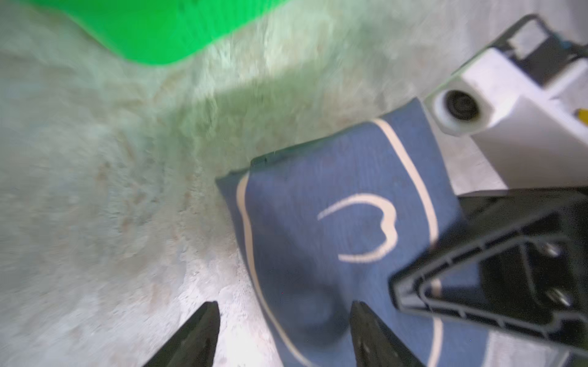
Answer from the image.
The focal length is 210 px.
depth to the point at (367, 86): 7.4 inches
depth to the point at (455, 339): 4.5 inches
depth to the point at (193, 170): 5.5 inches
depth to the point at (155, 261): 5.1 inches
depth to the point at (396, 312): 4.4 inches
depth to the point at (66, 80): 4.7 inches
